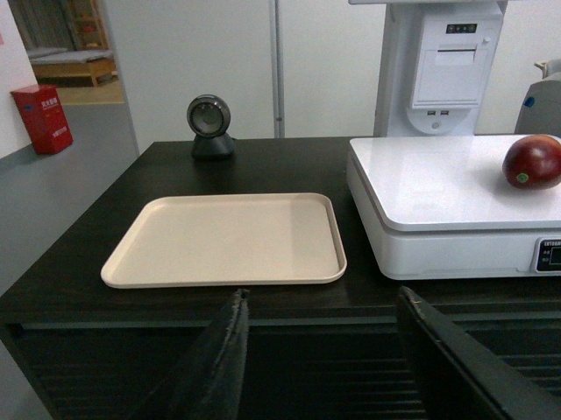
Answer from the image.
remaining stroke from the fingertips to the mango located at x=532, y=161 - 11.4 inches
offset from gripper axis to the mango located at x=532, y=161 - right by 10.4 inches, then down by 2.9 inches
